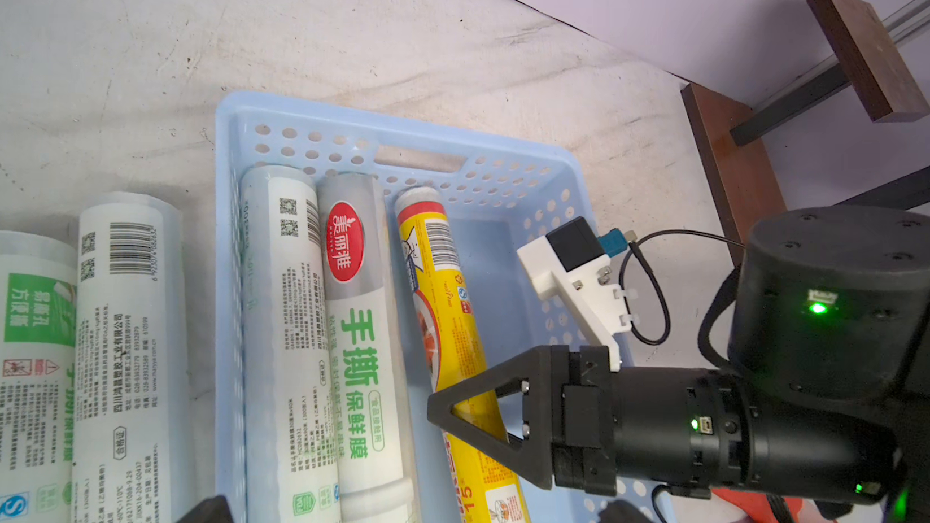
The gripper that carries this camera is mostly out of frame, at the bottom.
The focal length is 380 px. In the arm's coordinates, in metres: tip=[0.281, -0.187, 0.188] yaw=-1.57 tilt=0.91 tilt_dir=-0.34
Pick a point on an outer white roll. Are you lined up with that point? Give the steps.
Outer white roll: pixel (132, 474)
Where the gripper would land if it went straight down: (329, 492)
Gap right in the picture ≈ -0.089 m
Gap up in the picture ≈ 0.009 m
Picture right, in the arm's axes = (cos(yaw), sin(yaw)) = (cos(-1.57), sin(-1.57)) = (0.001, -1.000)
Picture up, in the arm's axes = (-sin(yaw), cos(yaw)) = (1.000, 0.001)
Move = gap right · picture right + gap up · picture up = -0.089 · (0.001, -1.000) + 0.009 · (1.000, 0.001) = (0.009, 0.089) m
Goal = tip + move = (0.281, -0.187) + (0.009, 0.089) = (0.290, -0.098) m
Distance to move = √(0.009² + 0.089²) = 0.089 m
Lined up (within 0.02 m)? 0.089 ≥ 0.02, so no
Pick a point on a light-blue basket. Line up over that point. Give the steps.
Light-blue basket: pixel (509, 185)
Where the gripper would land if it went straight down: (329, 492)
Gap right in the picture ≈ 0.121 m
Gap up in the picture ≈ 0.207 m
Picture right, in the arm's axes = (cos(yaw), sin(yaw)) = (cos(-1.57), sin(-1.57)) = (0.001, -1.000)
Picture up, in the arm's axes = (-sin(yaw), cos(yaw)) = (1.000, 0.001)
Move = gap right · picture right + gap up · picture up = 0.121 · (0.001, -1.000) + 0.207 · (1.000, 0.001) = (0.207, -0.121) m
Goal = tip + move = (0.281, -0.187) + (0.207, -0.121) = (0.488, -0.308) m
Distance to move = √(0.207² + (-0.121)²) = 0.240 m
Lined up before the move (within 0.02 m)? 0.240 ≥ 0.02, so no
